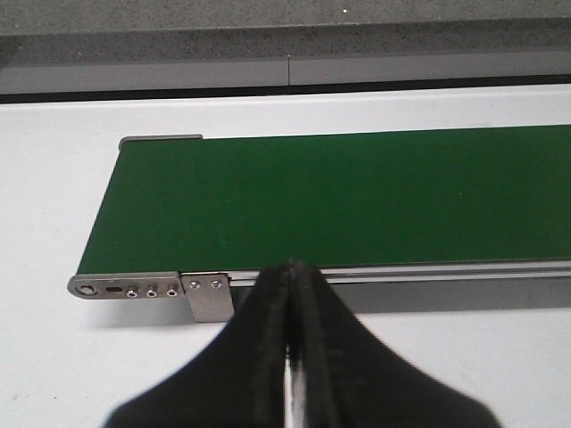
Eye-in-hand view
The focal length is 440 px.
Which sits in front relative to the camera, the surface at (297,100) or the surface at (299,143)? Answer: the surface at (299,143)
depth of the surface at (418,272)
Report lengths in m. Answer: about 0.317 m
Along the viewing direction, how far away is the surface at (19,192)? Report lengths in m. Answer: about 0.469 m
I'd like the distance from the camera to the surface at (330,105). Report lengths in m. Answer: about 0.561 m
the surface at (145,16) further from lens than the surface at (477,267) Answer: yes
